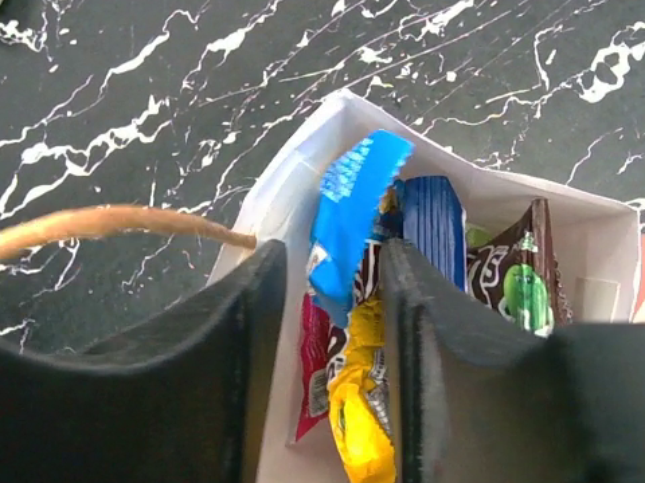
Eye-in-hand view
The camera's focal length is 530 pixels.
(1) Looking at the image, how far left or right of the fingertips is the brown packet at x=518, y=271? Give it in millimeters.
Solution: Right 53 mm.
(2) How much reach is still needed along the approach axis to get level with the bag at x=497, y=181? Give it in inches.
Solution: 0.7 in.
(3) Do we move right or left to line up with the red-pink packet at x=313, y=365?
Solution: Left.
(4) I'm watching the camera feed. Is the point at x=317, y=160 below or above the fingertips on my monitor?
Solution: Above.
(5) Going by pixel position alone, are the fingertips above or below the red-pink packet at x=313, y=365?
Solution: Above.
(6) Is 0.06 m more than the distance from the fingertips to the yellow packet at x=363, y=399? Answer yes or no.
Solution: No.
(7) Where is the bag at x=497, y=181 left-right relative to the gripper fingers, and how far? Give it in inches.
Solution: Right 1.9 in.
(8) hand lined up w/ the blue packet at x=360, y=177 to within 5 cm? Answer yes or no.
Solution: Yes.
